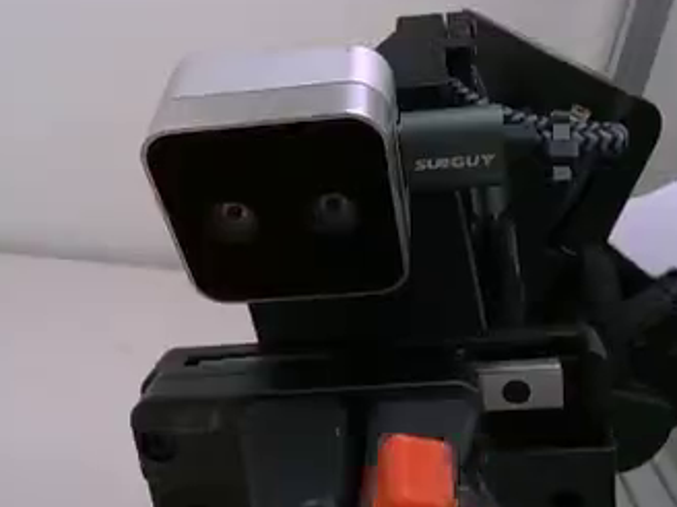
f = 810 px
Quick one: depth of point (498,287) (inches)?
~8.6 inches.
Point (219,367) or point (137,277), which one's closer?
Point (219,367).
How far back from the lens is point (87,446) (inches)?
~27.1 inches.
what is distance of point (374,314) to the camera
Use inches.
~7.2 inches.
